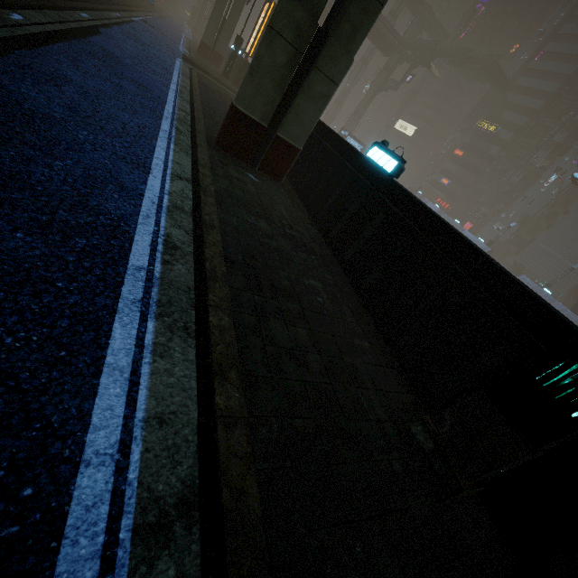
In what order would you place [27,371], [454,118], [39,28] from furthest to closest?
[454,118] → [39,28] → [27,371]

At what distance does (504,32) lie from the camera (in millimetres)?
66125

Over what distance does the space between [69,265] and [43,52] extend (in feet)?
20.7

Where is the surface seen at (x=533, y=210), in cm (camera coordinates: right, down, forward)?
(4335, -1386, 5128)

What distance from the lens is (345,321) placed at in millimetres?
4719

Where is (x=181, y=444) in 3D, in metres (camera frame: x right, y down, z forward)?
(-0.76, 1.09, 2.02)

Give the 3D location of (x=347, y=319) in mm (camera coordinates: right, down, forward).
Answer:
(968, 503, 4805)

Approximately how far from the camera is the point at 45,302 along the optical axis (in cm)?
219

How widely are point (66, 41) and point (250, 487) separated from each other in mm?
10454

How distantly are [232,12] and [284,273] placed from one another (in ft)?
103

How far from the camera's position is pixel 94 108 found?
5.21 meters

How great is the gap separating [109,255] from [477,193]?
241 ft

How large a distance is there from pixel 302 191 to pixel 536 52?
267 ft

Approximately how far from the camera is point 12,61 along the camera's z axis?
4.74 m

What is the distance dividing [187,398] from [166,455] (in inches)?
17.7

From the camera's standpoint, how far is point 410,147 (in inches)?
3105

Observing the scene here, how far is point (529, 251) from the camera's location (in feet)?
160

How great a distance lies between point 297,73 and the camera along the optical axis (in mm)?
7109

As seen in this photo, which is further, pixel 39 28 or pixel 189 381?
pixel 39 28

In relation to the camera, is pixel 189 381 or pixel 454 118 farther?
pixel 454 118

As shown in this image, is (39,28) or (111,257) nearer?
(111,257)

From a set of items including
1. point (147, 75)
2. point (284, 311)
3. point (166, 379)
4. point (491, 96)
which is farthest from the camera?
point (491, 96)

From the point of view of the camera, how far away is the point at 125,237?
3217mm
